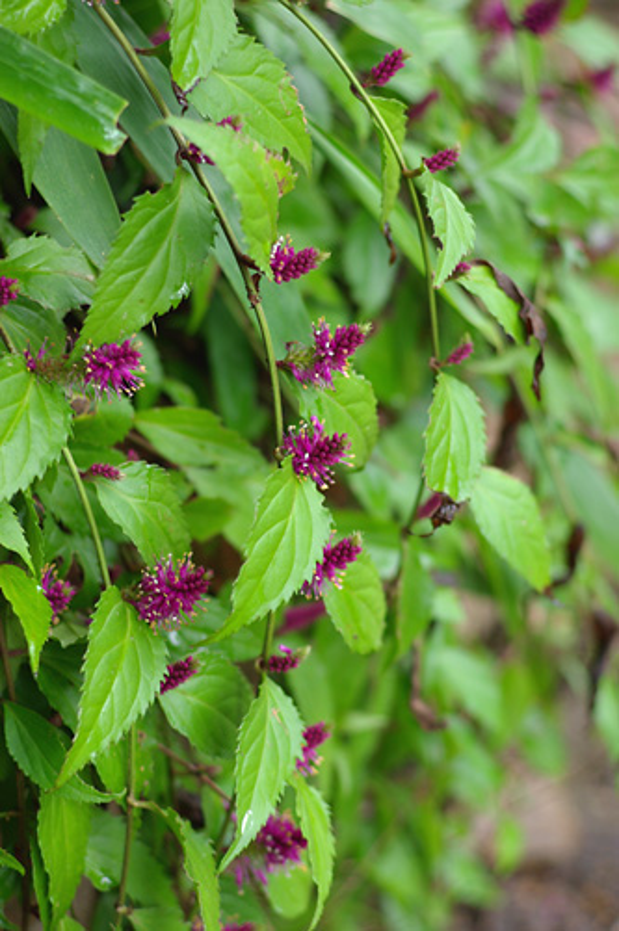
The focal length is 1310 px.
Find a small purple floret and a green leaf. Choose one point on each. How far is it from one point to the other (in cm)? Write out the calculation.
Small purple floret: pixel (171, 591), depth ≈ 35.5 cm
Green leaf: pixel (114, 679), depth ≈ 34.5 cm
Difference across the image ≈ 2.6 cm
Depth difference = 35.5 - 34.5 = 1.0 cm
Total distance = sqrt(difference across the image^2 + depth difference^2) = sqrt(2.6^2 + 1.0^2) = 2.8 cm
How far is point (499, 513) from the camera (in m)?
0.440
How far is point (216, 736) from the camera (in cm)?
39.2
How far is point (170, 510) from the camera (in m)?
0.380
